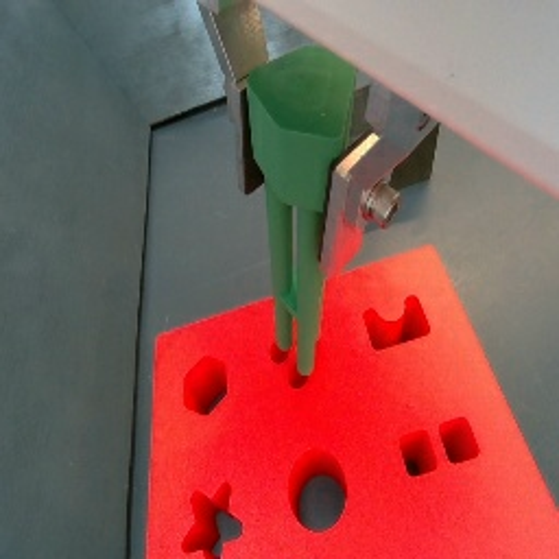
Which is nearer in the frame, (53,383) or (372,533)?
(372,533)

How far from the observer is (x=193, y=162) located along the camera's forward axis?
0.46 metres

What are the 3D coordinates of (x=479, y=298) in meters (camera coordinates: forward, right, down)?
(0.296, 0.180, 0.011)

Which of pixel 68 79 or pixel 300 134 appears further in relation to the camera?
pixel 68 79

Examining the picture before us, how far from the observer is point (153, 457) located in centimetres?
23.3

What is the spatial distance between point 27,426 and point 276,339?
18.8 cm

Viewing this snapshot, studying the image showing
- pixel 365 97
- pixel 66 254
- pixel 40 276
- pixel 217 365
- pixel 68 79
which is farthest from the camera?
pixel 68 79

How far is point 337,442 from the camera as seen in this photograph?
8.47 inches

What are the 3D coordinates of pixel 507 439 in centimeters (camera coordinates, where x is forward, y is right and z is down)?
(19.8, 13.7, 6.9)

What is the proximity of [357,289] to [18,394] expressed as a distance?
0.852ft

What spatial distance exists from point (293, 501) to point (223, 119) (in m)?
0.40

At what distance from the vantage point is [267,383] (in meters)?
0.24

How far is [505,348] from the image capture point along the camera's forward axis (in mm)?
272

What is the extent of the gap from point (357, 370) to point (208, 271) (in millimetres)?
191

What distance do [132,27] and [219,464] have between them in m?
0.49

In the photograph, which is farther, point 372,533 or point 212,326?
point 212,326

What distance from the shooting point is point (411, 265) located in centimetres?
26.4

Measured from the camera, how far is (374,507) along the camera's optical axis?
195mm

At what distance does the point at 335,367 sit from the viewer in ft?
0.78

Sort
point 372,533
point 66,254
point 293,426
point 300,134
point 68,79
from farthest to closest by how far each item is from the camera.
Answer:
point 68,79 > point 66,254 > point 293,426 > point 372,533 > point 300,134

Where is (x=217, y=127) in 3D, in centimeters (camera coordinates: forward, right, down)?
(48.8, -8.0, -16.6)

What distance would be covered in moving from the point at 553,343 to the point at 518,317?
0.087 ft

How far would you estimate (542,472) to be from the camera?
23.0 centimetres
